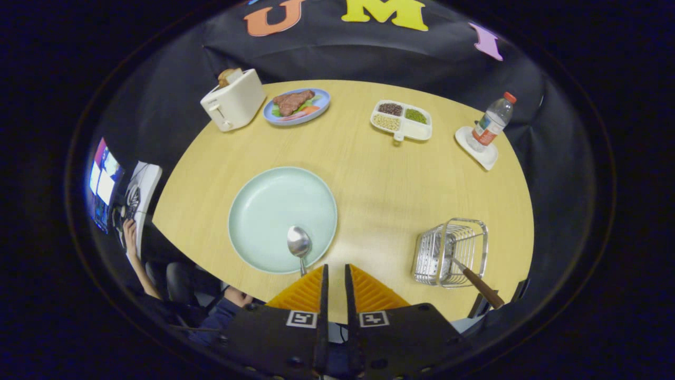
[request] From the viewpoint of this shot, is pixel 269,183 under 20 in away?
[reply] Yes.
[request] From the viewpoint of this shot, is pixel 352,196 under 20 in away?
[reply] Yes.
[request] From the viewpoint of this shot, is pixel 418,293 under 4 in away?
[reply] No.
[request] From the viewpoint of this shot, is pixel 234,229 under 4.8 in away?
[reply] No.
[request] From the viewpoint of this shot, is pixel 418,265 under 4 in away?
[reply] No.
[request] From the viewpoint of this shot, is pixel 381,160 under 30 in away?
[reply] Yes.
